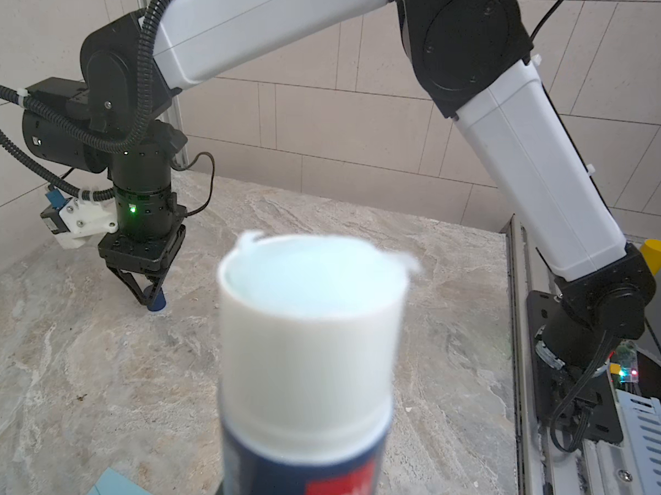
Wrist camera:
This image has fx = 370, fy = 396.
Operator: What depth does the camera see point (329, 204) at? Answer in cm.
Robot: 72.5
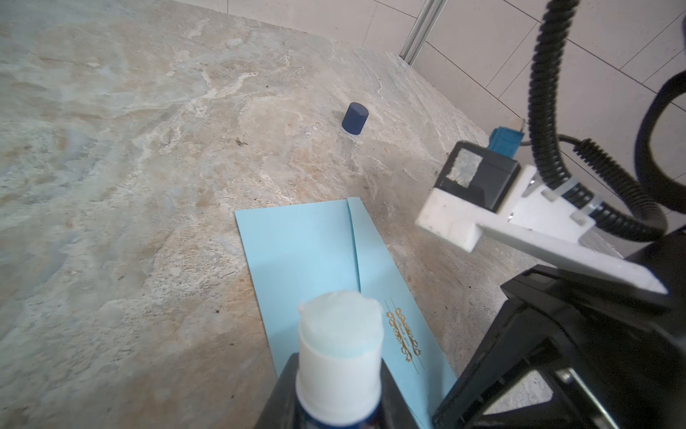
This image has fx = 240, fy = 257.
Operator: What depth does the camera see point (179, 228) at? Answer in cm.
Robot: 14.8
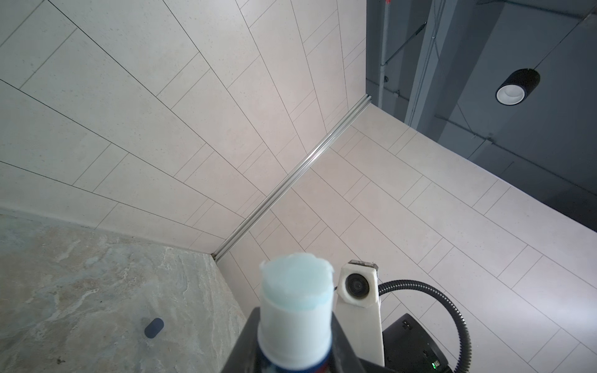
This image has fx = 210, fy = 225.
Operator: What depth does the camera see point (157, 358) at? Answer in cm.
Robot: 40.6
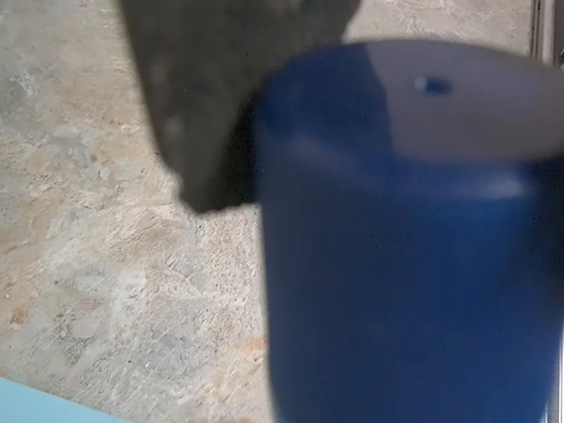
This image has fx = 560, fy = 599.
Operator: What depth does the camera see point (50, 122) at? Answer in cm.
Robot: 36.6
